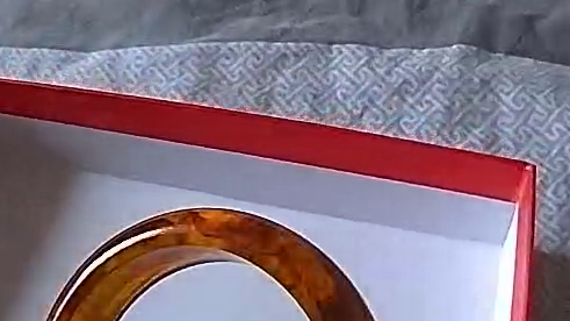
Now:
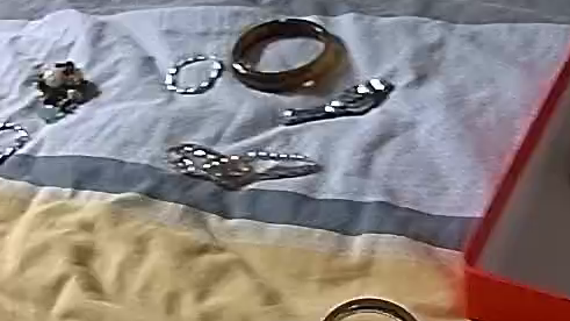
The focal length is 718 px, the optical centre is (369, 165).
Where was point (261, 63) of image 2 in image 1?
out of view
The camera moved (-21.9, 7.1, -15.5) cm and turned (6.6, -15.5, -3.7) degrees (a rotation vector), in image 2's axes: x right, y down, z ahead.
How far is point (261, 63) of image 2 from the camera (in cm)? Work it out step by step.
Match in image 1: out of view, so can't triangulate
Depth ≈ 49.7 cm
